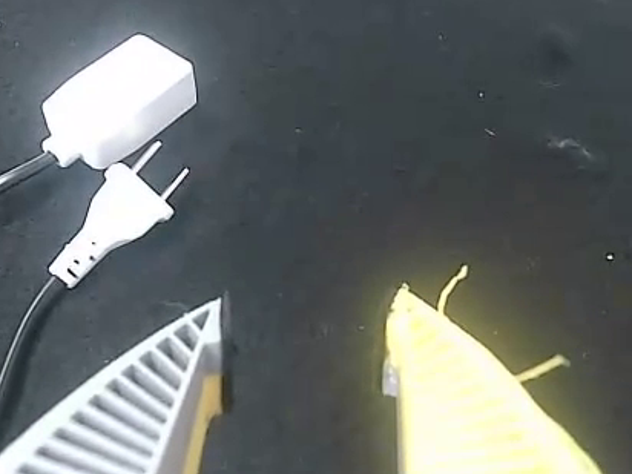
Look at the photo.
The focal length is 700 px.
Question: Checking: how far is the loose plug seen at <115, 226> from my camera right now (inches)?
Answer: Approximately 8.2 in.

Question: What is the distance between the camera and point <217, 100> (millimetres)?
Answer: Close to 255 mm.

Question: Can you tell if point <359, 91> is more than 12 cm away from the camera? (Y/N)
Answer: Y

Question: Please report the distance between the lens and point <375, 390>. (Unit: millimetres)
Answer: Point <375, 390> sits about 199 mm away.

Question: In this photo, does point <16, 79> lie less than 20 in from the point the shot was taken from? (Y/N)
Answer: Y

